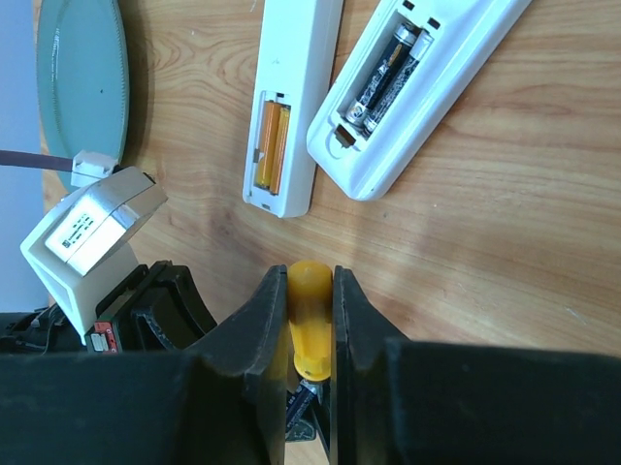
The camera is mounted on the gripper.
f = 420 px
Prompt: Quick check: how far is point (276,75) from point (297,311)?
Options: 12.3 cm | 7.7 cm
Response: 12.3 cm

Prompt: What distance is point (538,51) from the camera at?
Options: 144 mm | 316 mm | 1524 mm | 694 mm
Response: 144 mm

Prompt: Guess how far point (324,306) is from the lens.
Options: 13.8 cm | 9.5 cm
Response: 13.8 cm

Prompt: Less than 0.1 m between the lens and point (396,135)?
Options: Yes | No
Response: No

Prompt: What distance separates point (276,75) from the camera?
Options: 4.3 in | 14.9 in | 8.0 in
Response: 8.0 in

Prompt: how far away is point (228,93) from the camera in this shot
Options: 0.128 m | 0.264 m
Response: 0.264 m

